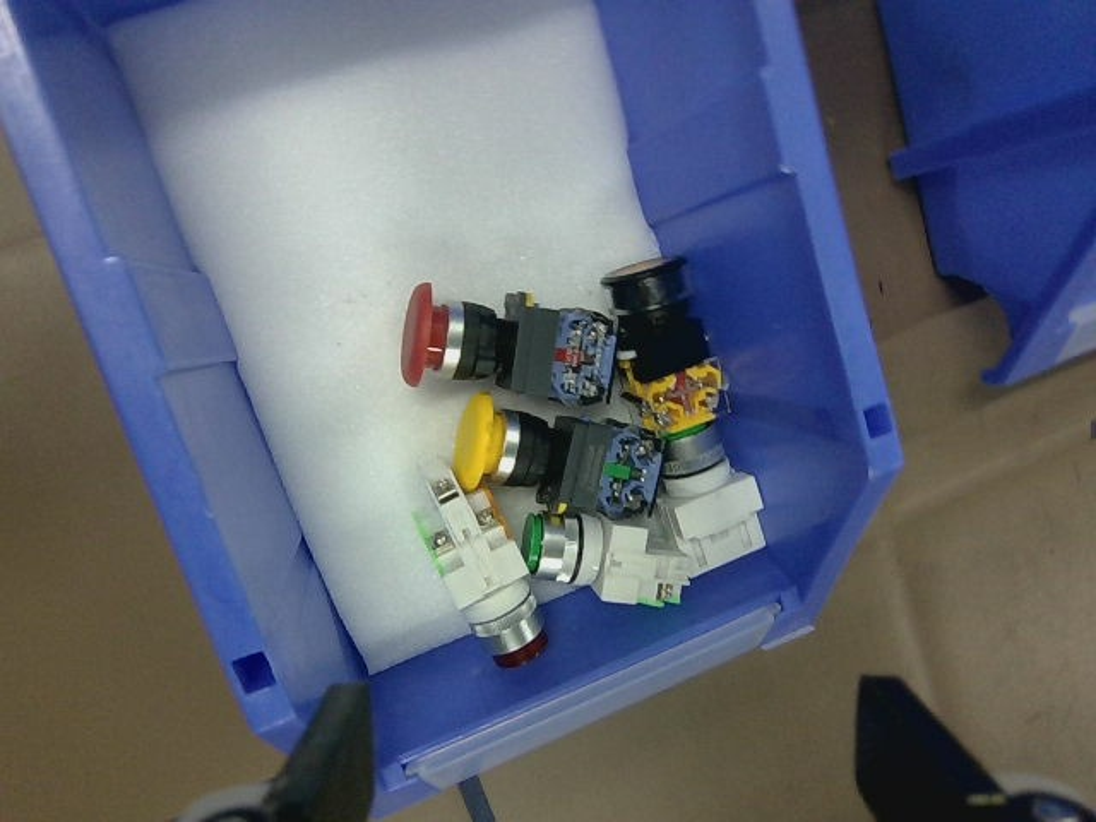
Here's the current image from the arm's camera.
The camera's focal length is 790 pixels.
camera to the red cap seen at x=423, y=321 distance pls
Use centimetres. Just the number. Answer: 28.1
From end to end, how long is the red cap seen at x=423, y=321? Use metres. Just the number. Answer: 0.035
